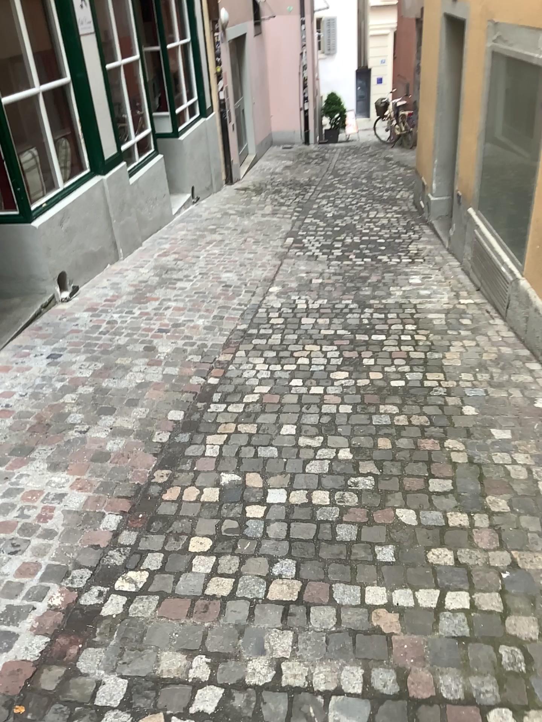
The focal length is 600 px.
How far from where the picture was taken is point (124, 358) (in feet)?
12.2

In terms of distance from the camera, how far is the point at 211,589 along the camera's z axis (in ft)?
6.70

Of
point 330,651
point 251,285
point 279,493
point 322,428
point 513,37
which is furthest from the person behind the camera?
point 251,285

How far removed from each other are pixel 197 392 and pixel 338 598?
162 centimetres

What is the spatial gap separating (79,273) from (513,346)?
3384 millimetres

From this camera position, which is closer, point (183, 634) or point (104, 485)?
point (183, 634)

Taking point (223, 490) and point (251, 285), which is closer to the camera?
point (223, 490)

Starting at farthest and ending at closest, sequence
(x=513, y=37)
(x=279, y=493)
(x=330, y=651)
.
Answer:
(x=513, y=37)
(x=279, y=493)
(x=330, y=651)

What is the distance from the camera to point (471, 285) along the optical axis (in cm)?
463

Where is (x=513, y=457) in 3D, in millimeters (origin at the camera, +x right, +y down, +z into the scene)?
(1068, 455, 2627)

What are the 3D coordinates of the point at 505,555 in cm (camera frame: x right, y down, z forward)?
(83, 71, 210)

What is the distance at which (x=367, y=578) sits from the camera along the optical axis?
6.70ft

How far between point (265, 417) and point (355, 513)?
0.86 meters

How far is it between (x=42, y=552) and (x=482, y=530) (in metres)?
1.63

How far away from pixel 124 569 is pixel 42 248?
10.5ft

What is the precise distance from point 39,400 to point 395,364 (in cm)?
203

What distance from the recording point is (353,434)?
2.89m

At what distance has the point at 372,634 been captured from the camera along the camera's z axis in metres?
1.84

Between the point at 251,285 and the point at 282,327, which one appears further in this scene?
the point at 251,285

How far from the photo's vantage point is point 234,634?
187cm

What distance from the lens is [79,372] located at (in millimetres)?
3559

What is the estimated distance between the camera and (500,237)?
14.0ft

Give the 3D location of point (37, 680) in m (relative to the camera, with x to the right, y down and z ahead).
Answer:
(-0.68, 0.96, 1.76)
